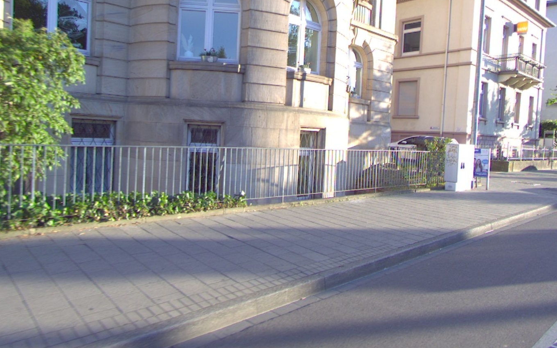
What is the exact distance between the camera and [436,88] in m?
23.8

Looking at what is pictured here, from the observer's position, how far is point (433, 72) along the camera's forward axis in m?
23.9

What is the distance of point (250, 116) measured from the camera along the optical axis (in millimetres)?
9059

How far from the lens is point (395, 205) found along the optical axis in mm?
8803

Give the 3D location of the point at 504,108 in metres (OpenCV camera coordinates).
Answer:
(13.90, -3.95, 26.48)

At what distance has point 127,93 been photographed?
9144mm

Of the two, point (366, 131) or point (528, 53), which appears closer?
point (366, 131)

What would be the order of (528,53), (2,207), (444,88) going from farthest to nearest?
(528,53) > (444,88) > (2,207)

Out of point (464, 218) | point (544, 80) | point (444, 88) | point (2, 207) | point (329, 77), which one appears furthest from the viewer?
point (544, 80)

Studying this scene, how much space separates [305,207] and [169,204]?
9.00 ft

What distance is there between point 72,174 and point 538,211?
10567 millimetres

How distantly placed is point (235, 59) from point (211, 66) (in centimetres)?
80

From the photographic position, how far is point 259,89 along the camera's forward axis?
9.12m

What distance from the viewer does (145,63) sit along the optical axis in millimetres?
8817

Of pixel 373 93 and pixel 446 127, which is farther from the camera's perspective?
pixel 446 127

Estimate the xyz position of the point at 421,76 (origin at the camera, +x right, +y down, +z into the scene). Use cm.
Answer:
(828, -550, 2443)

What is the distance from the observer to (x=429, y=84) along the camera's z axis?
2412cm

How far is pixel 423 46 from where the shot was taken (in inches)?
953

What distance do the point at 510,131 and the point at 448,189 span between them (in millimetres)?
18354

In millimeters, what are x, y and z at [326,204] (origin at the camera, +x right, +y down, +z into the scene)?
(936, 576, 8372)

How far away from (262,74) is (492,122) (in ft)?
66.8

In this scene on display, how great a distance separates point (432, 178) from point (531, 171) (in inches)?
380

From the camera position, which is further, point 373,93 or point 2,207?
point 373,93
